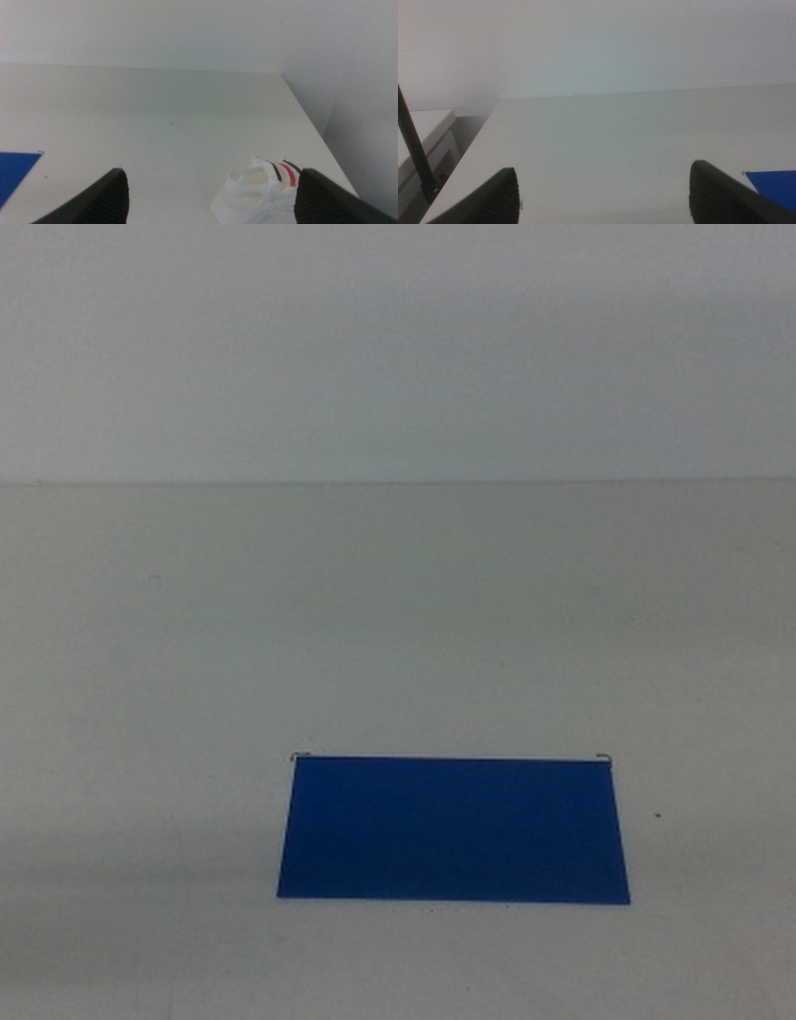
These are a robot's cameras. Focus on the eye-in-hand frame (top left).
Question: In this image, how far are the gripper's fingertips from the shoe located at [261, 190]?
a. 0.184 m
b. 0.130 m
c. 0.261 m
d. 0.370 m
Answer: a

